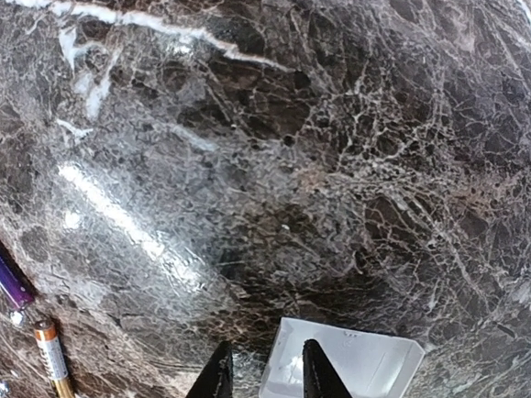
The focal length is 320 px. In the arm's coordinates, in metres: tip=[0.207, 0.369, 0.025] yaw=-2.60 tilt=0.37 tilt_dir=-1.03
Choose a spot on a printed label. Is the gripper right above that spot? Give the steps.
Printed label: at (49, 348)
Going straight down, the gripper lands at: (267, 335)
Offset right in the image ≈ -0.093 m
Offset up in the image ≈ -0.015 m
Image right, in the arm's axes = (cos(yaw), sin(yaw)) = (cos(-2.60), sin(-2.60)) = (-0.857, -0.516)
Image up, in the arm's axes = (-sin(yaw), cos(yaw)) = (0.516, -0.857)
Move = offset right × image right + offset up × image up = -0.093 × (-0.857, -0.516) + (-0.015) × (0.516, -0.857) = (0.072, 0.061) m
New position = tip + move = (0.207, 0.369) + (0.072, 0.061) = (0.279, 0.430) m
Distance to move = √(0.072² + 0.061²) = 0.094 m
Lined up (within 0.02 m)? 0.094 ≥ 0.02, so no
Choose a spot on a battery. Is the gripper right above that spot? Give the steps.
Battery: at (46, 331)
Going straight down, the gripper lands at: (267, 335)
Offset right in the image ≈ -0.093 m
Offset up in the image ≈ -0.006 m
Image right, in the arm's axes = (cos(yaw), sin(yaw)) = (cos(-2.60), sin(-2.60)) = (-0.857, -0.516)
Image up, in the arm's axes = (-sin(yaw), cos(yaw)) = (0.516, -0.857)
Move = offset right × image right + offset up × image up = -0.093 × (-0.857, -0.516) + (-0.006) × (0.516, -0.857) = (0.077, 0.053) m
New position = tip + move = (0.207, 0.369) + (0.077, 0.053) = (0.284, 0.422) m
Distance to move = √(0.077² + 0.053²) = 0.093 m
Lined up (within 0.02 m)? 0.093 ≥ 0.02, so no
